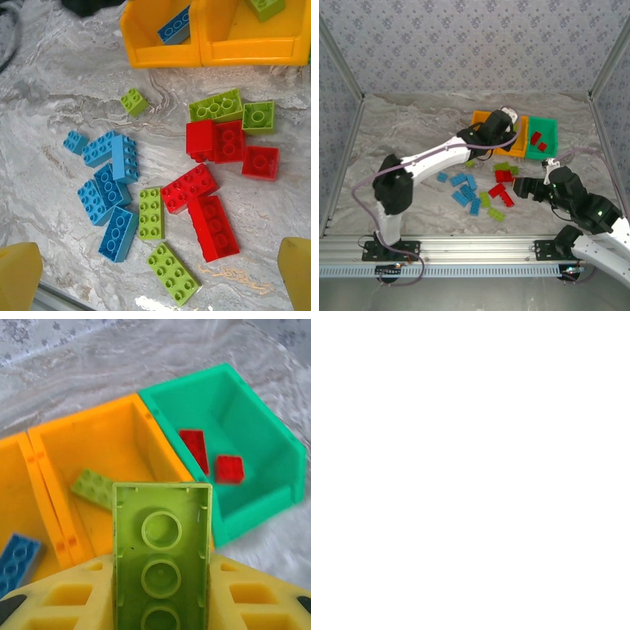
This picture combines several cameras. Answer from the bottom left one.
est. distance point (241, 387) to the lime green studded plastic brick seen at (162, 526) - 10.1 inches.
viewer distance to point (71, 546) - 7.9 inches.
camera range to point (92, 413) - 10.3 inches.
